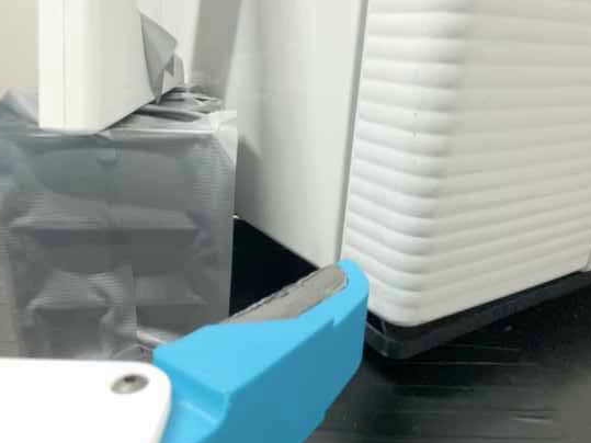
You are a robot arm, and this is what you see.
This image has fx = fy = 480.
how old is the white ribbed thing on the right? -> Can't tell from the photo.
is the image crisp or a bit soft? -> It's a bit soft, with fine detail slightly blurred.
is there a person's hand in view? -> No, there's no hand in view.
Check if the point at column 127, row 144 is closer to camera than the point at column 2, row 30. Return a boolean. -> true
